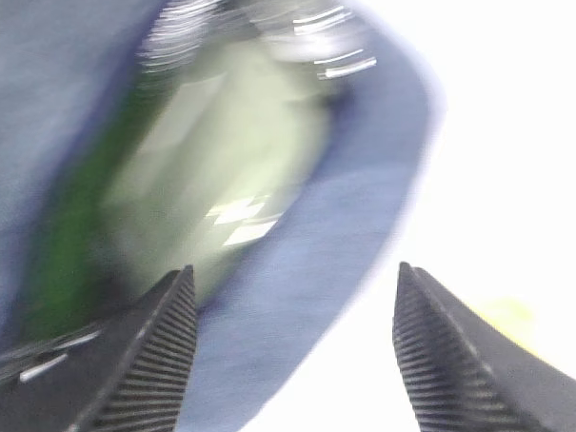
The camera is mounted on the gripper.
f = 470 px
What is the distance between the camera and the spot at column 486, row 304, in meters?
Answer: About 0.226 m.
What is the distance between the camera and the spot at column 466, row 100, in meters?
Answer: About 0.234 m.
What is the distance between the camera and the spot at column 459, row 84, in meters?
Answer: About 0.237 m.
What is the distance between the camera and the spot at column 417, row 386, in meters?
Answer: About 0.104 m.
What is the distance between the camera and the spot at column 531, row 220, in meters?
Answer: About 0.210 m.
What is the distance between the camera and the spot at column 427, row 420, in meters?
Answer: About 0.099 m.
